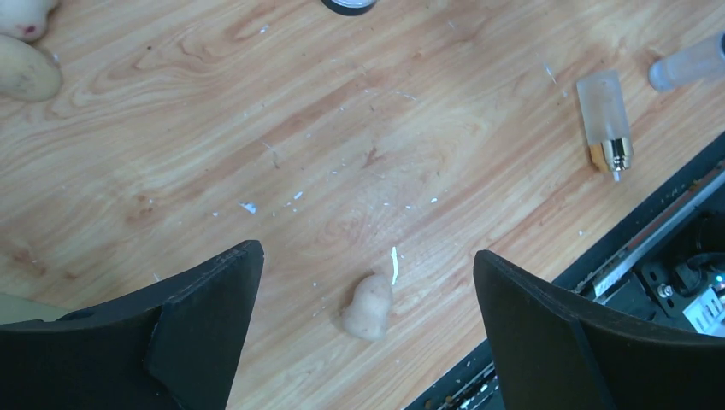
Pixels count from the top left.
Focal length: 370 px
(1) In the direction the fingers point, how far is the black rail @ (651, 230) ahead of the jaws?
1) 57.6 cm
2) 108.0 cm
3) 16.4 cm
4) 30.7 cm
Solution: 3) 16.4 cm
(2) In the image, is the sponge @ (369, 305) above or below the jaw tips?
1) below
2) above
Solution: 1) below
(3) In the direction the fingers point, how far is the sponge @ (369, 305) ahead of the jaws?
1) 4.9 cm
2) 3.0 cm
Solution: 1) 4.9 cm
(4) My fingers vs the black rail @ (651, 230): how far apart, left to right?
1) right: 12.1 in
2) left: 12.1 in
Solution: 1) right: 12.1 in
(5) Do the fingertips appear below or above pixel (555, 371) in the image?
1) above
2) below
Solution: 1) above
